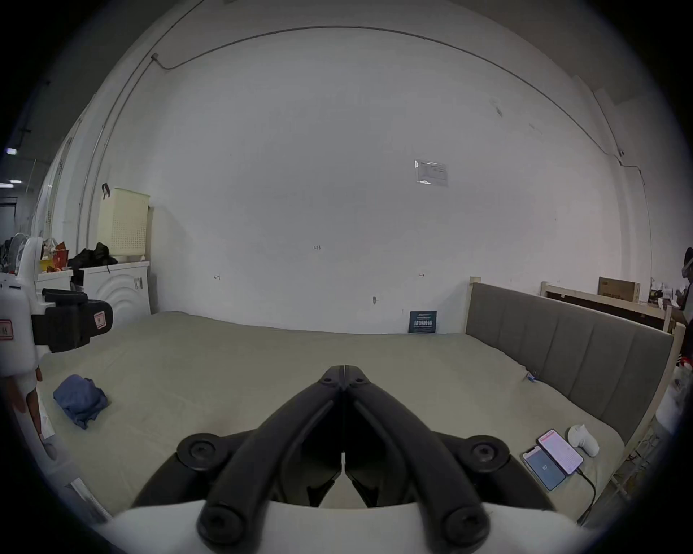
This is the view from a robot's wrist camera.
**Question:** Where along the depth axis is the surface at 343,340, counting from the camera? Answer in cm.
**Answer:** about 99.5 cm

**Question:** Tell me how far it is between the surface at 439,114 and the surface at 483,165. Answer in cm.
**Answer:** about 47.6 cm

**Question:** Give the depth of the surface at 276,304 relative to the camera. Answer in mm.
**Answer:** about 1138 mm

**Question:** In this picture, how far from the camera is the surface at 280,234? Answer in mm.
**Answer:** about 1106 mm

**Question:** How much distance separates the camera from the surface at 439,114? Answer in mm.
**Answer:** about 1042 mm

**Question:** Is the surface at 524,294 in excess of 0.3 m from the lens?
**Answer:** yes

